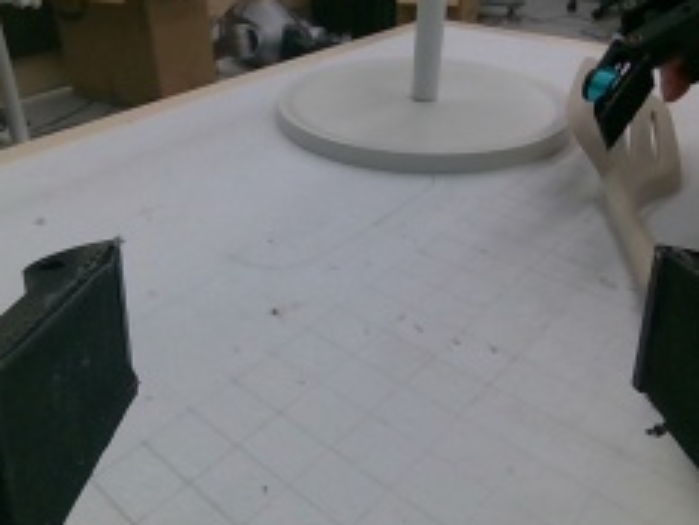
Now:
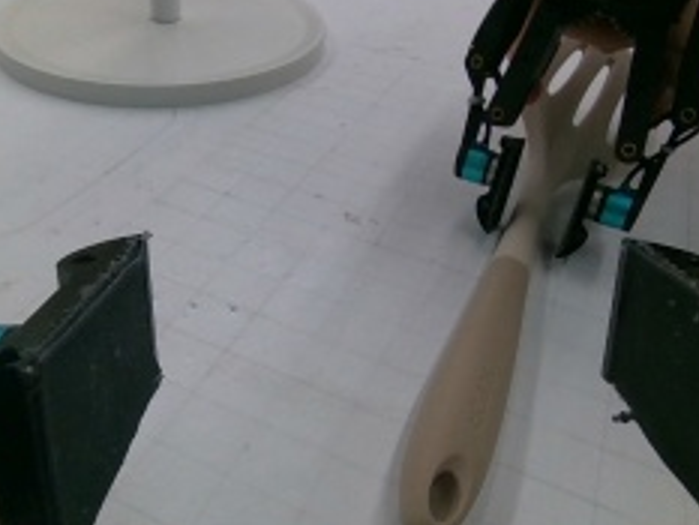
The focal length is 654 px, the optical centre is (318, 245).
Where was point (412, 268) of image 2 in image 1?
hidden
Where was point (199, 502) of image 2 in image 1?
[468, 509]
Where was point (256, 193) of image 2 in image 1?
[512, 252]
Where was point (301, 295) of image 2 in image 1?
[559, 346]
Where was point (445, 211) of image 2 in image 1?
out of view
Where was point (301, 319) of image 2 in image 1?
[560, 367]
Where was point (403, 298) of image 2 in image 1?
hidden
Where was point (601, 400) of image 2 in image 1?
out of view
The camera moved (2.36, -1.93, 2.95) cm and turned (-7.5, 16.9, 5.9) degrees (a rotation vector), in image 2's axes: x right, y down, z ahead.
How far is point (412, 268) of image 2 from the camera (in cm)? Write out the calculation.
Match in image 1: hidden, so can't triangulate
Depth ~ 25.8 cm
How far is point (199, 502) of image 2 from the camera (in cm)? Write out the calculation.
Match in image 1: (468, 509)
Lens distortion: small
With the camera's turn undone = (468, 509) rotated by (7.5, -16.9, -5.9) degrees = (291, 402)
Shift in y = 402 - 502 = -100 px
Pixels from centre = 402 - 245 = 157 px
Depth = (focal length * move down - pixels from centre * move ahead) / shift = (654 * (-1.93) - 157 * 2.95) / (-100) = (-1262.22 - 463.15) / (-100) = -1725.37 / (-100) = 17.3 cm
